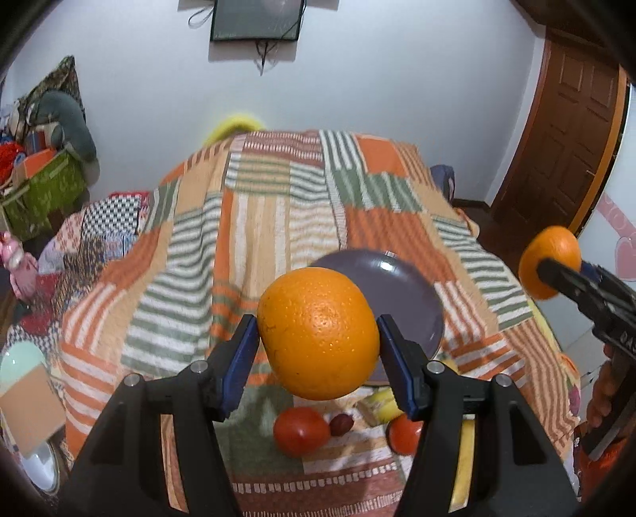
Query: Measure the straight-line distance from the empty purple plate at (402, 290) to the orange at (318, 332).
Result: 25.9 cm
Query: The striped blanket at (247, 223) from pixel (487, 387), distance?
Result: 36.4 cm
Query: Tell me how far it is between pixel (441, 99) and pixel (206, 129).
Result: 138.3 cm
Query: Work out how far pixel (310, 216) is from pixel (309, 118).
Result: 97.1 cm
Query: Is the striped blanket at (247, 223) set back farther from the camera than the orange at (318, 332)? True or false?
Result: true
